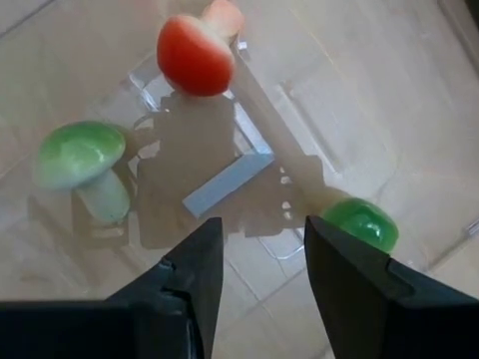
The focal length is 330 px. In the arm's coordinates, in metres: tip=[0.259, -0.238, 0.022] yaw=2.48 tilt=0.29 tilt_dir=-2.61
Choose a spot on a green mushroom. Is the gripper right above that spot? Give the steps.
Green mushroom: at (82, 164)
Where the gripper would land: (248, 219)
Gap right in the image ≈ -0.055 m
Gap up in the image ≈ 0.025 m
Image right, in the arm's axes = (cos(yaw), sin(yaw)) = (cos(2.48), sin(2.48)) = (-0.789, 0.614)
Image up, in the arm's axes = (-sin(yaw), cos(yaw)) = (-0.614, -0.789)
Move = gap right · image right + gap up · image up = -0.055 · (-0.789, 0.614) + 0.025 · (-0.614, -0.789) = (0.028, -0.053) m
New position = tip + move = (0.259, -0.238) + (0.028, -0.053) = (0.287, -0.291) m
Length of the move = √(0.028² + (-0.053)²) = 0.060 m
Lined up (within 0.02 m)? 0.060 ≥ 0.02, so no
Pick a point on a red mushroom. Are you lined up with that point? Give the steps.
Red mushroom: at (197, 55)
Where the gripper would land: (248, 219)
Gap right in the image ≈ -0.021 m
Gap up in the image ≈ 0.057 m
Image right, in the arm's axes = (cos(yaw), sin(yaw)) = (cos(2.48), sin(2.48)) = (-0.789, 0.614)
Image up, in the arm's axes = (-sin(yaw), cos(yaw)) = (-0.614, -0.789)
Move = gap right · image right + gap up · image up = -0.021 · (-0.789, 0.614) + 0.057 · (-0.614, -0.789) = (-0.018, -0.058) m
New position = tip + move = (0.259, -0.238) + (-0.018, -0.058) = (0.241, -0.296) m
Length of the move = √((-0.018)² + (-0.058)²) = 0.061 m
Lined up (within 0.02 m)? 0.061 ≥ 0.02, so no
